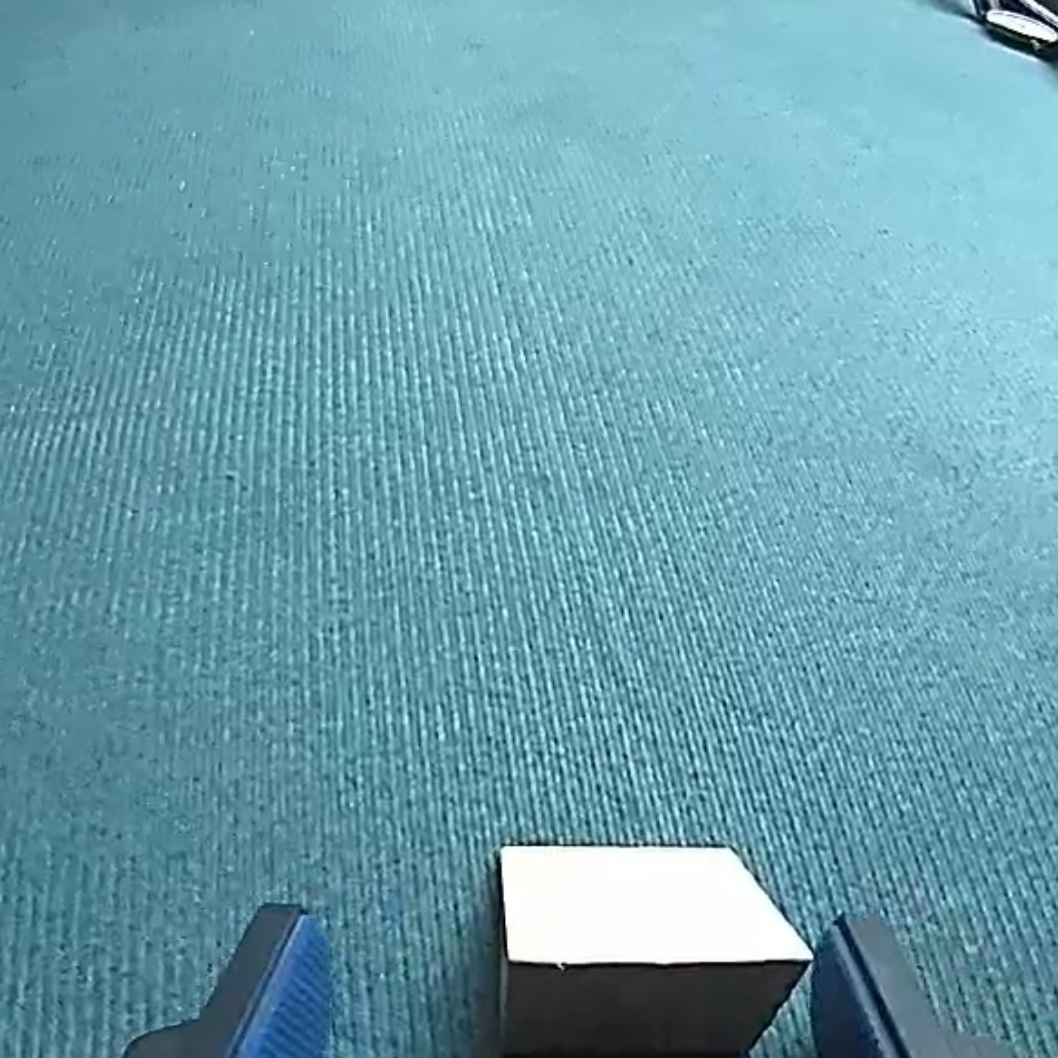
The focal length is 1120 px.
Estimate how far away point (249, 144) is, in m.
0.26
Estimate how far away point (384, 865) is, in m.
0.13
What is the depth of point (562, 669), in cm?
15.6
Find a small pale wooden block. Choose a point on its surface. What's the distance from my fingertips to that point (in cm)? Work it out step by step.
Where the fingertips would meet: at (558, 926), depth ≈ 13.1 cm
Small pale wooden block: at (627, 946), depth ≈ 10.6 cm
Ahead = object depth - fingertip depth = 10.6 - 13.1 = -2.5 cm
Right of the fingertips ≈ 0.7 cm
Down from the fingertips ≈ -0.4 cm
Straight-line distance = sqrt(ahead^2 + right^2 + down^2) = sqrt((-2.5)^2 + 0.7^2 + (-0.4)^2) = 2.6 cm
